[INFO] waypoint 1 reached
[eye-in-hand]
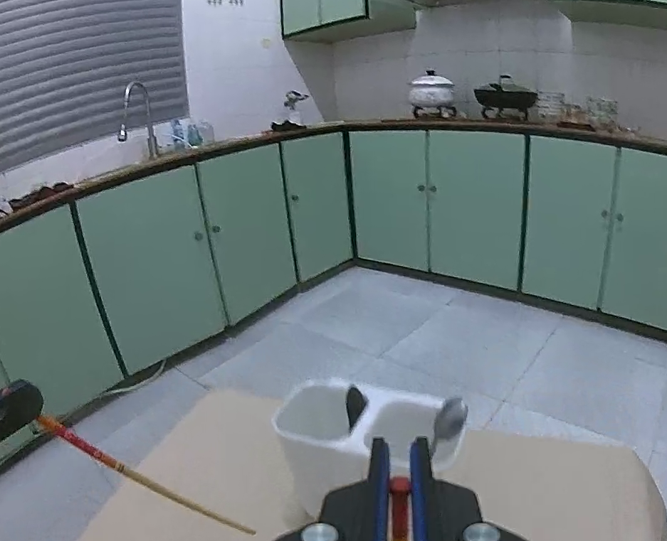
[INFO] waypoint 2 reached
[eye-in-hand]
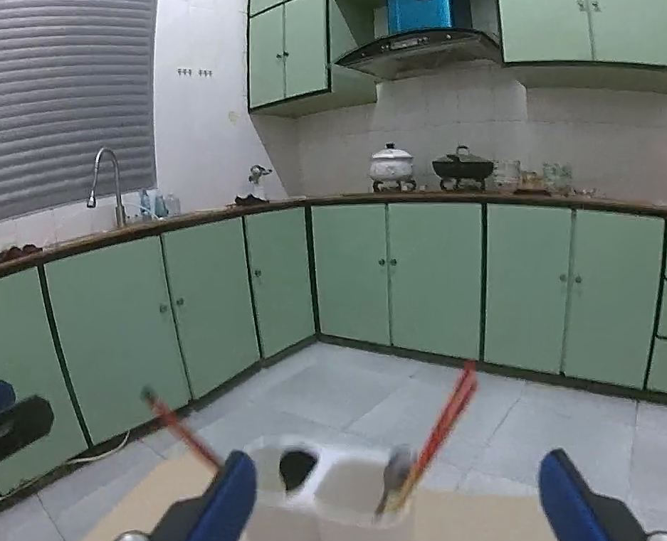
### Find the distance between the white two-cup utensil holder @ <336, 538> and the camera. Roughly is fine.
0.3 m.

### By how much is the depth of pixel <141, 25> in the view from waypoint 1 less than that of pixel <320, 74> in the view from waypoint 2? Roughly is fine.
0.4 m.

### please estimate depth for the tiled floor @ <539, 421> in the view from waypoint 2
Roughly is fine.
1.4 m.

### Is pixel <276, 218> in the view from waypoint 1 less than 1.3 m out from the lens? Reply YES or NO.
NO.

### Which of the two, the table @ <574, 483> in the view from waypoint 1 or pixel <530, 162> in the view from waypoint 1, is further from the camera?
Pixel <530, 162> in the view from waypoint 1.

